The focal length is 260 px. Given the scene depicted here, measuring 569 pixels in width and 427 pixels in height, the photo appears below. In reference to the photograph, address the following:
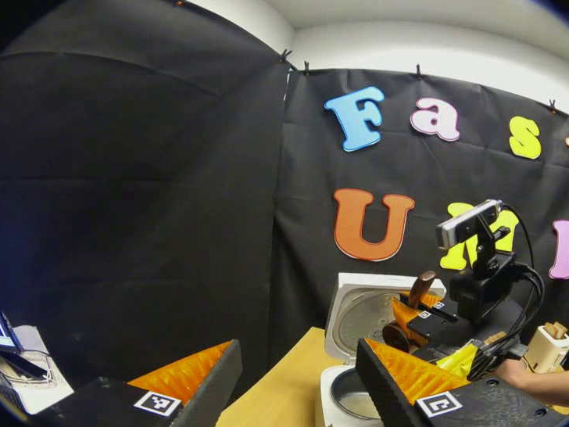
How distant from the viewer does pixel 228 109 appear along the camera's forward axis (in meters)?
0.783

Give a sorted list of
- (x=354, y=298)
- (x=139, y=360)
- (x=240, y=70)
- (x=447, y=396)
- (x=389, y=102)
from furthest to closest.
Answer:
(x=389, y=102), (x=240, y=70), (x=139, y=360), (x=354, y=298), (x=447, y=396)

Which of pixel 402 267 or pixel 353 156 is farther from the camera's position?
pixel 353 156

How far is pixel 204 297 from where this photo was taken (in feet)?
2.488

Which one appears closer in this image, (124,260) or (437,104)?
(124,260)

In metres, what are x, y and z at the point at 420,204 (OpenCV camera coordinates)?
(0.504, -0.047, 0.836)

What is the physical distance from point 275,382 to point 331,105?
1.154m

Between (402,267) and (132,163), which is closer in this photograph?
(132,163)

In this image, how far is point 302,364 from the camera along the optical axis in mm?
572

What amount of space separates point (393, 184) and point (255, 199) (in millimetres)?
527

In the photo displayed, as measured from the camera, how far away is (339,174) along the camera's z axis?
3.176 ft

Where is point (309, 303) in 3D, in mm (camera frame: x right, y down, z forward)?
(97, 410, 935)

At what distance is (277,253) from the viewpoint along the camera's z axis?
3.301 ft

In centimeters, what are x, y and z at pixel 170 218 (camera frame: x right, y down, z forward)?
(-32.9, 1.1, 66.8)

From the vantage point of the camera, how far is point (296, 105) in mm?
1039

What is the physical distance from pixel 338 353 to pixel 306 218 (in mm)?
625

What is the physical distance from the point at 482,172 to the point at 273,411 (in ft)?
3.642

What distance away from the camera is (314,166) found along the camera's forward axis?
0.996m

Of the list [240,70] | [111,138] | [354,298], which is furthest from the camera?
[240,70]

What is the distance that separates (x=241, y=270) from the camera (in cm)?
88.2

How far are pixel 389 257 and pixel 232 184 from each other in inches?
25.22

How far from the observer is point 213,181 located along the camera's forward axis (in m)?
0.779

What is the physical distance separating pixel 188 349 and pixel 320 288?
565 millimetres
